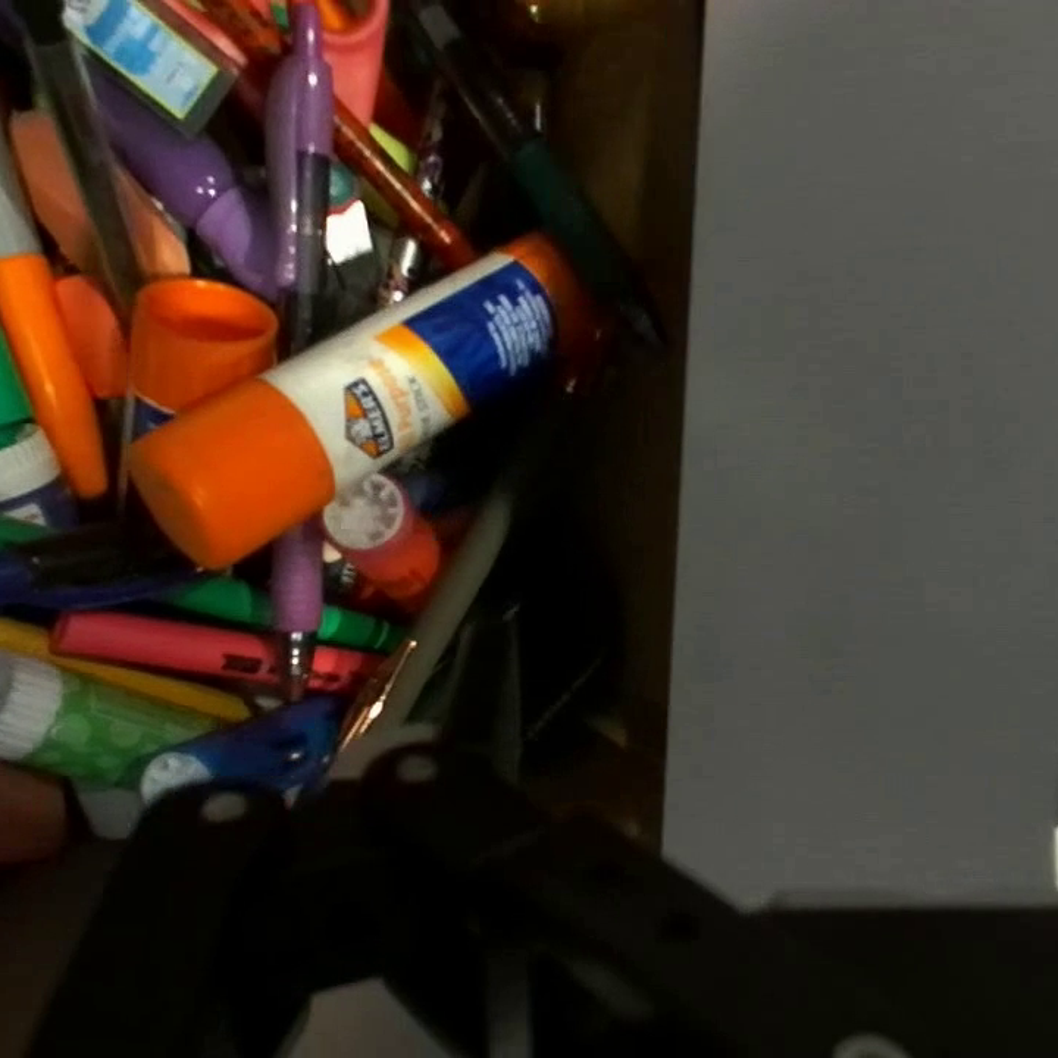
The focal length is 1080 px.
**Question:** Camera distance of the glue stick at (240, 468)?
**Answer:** The camera is 19.0 centimetres from the glue stick at (240, 468).

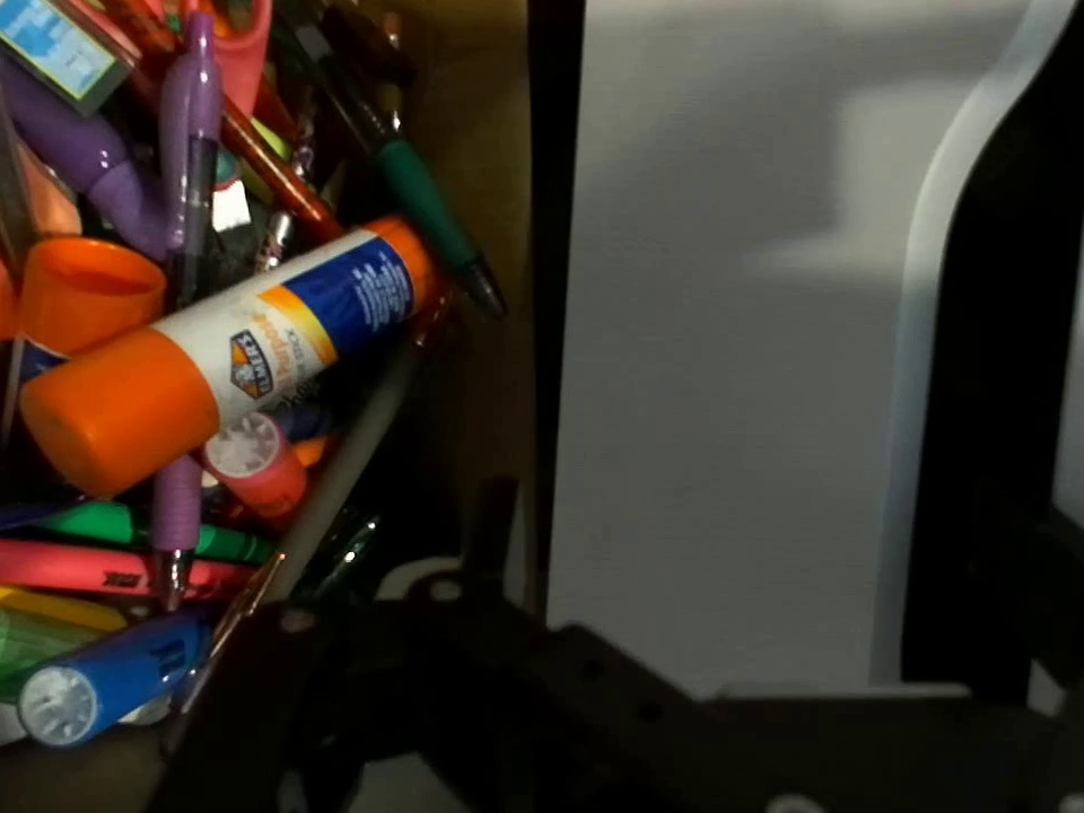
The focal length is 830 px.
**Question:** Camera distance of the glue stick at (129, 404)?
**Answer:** The camera is 16.4 centimetres from the glue stick at (129, 404).

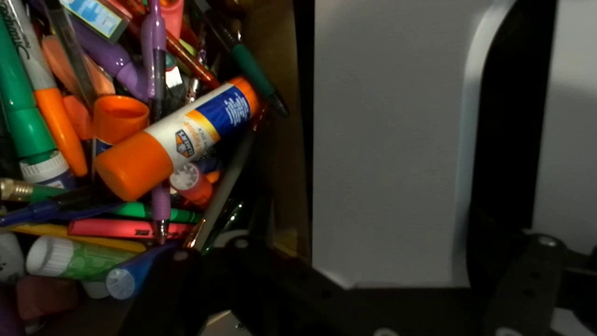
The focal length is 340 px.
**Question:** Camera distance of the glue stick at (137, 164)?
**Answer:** The camera is 16.6 centimetres from the glue stick at (137, 164).

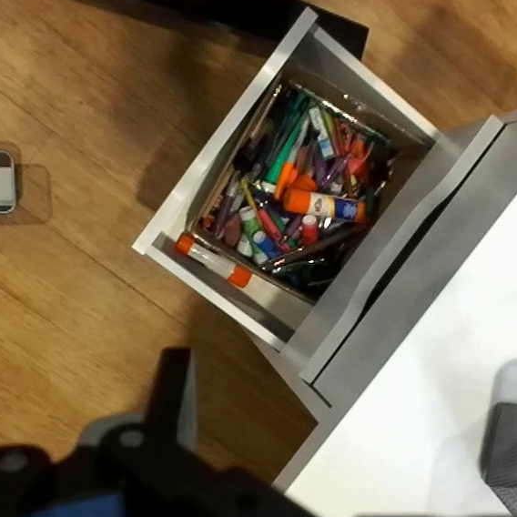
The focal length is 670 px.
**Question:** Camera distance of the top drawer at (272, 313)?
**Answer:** The camera is 83.6 centimetres from the top drawer at (272, 313).

